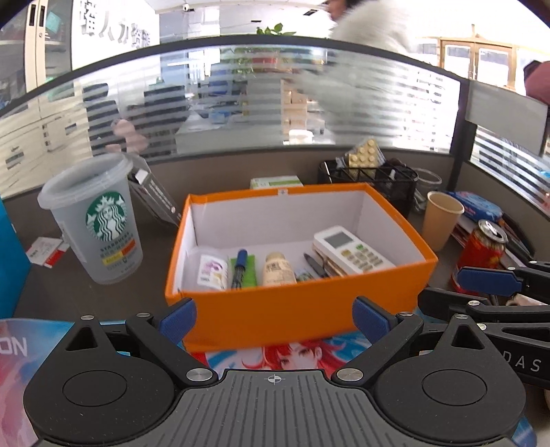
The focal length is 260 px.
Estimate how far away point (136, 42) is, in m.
2.333
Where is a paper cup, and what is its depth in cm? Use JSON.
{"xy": [441, 220], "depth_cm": 38.4}
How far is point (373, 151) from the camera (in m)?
0.492
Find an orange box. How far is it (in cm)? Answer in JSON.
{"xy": [302, 309], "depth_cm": 23.8}
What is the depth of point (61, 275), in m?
0.356
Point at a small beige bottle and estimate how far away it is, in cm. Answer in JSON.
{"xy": [278, 270], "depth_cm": 33.3}
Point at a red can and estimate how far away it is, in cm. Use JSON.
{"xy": [481, 254], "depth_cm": 28.2}
